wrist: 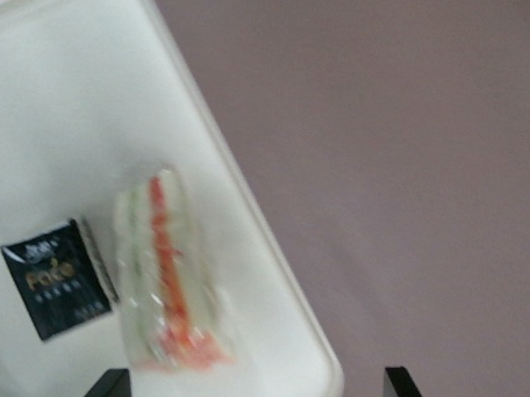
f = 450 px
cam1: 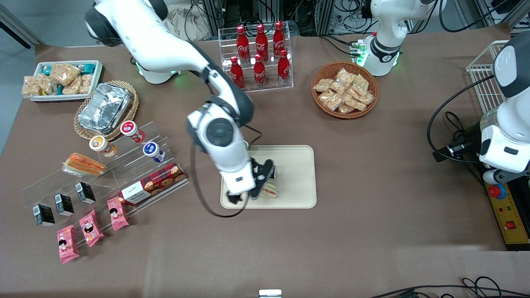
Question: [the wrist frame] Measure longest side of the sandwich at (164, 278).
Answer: 13.2cm

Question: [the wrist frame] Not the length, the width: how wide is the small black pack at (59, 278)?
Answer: 5.1cm

